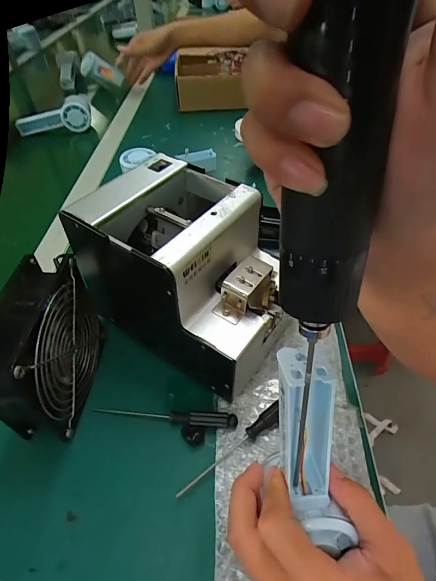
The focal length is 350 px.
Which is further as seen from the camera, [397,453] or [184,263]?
[397,453]

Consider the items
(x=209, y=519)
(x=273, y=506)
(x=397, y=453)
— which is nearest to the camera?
(x=273, y=506)

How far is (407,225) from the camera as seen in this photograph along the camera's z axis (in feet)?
0.45

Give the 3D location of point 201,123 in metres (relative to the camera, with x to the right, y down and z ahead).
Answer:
(-0.035, -0.361, 0.769)

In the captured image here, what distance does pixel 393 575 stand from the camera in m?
0.19

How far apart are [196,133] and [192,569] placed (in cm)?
71.4

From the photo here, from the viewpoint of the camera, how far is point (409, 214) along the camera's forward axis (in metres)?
0.13

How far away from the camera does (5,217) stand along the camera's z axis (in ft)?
3.67

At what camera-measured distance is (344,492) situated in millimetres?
222

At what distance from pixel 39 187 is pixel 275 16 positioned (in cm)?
117.4

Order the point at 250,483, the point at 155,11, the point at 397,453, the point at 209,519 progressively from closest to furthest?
the point at 250,483, the point at 209,519, the point at 397,453, the point at 155,11

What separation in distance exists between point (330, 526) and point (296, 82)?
0.23 m

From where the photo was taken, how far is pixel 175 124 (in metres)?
0.77

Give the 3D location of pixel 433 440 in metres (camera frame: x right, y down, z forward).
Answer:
(0.600, 0.417, 0.987)

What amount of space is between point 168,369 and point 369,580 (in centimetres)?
22.3

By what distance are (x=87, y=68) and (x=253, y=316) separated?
881 millimetres

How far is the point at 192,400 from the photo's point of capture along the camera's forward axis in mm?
333

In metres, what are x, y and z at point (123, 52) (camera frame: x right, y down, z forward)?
(-0.218, -0.551, 0.818)

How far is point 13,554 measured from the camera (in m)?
0.26

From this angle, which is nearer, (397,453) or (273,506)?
(273,506)

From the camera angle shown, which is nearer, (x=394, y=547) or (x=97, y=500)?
(x=394, y=547)

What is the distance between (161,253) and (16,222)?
1.08 m

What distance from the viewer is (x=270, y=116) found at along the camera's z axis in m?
0.11
